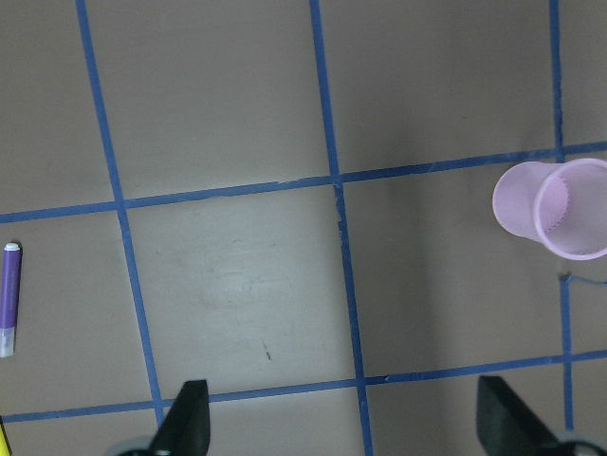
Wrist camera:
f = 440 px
How far off is point x=111, y=115 from whoever took this picture in millimetres? Write numbers in words.
Answer:
Four hundred seventy-one millimetres
From the camera, how far is point x=395, y=140 in millimetres? Write numbers in words.
Answer:
Four hundred seventy-four millimetres
Let me know the depth of point x=278, y=199. In millimetres, please. Write numbers in words.
Answer:
Four hundred eighty-four millimetres
Find the distance between point x=506, y=330 and the camera. In millimetres, please. Write numbers in words.
Answer:
Five hundred seven millimetres
What is the direct line distance between point x=278, y=199 and point x=117, y=227 in millimetres? Write numbers in words.
Answer:
One hundred eighty-three millimetres
